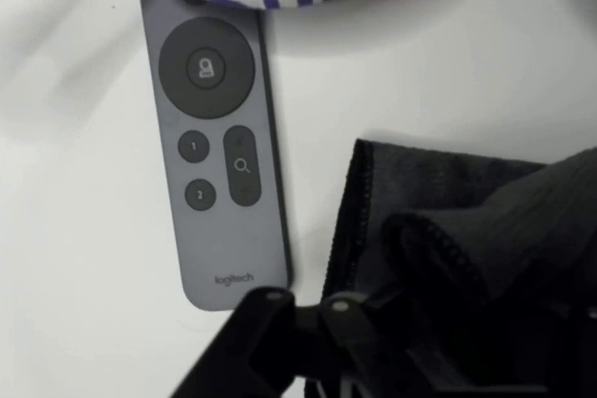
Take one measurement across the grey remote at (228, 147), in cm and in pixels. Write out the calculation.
Physical size ≈ 4.8 cm
Edge pixels: (164, 157), (276, 141)
Size in the image = √((276 − 164)² + (157 − 141)²) = 113 px
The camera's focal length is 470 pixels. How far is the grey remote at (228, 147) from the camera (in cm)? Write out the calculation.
Depth = focal length × physical size / size in the image = 470 × 4.8 / 113 = 20.0 cm
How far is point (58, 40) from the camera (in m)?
0.201
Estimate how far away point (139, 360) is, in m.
0.215
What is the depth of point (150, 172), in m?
0.204
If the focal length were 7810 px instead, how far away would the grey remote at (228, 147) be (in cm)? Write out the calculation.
Depth = focal length × physical size / size in the image = 7810 × 4.8 / 113 = 331.8 cm
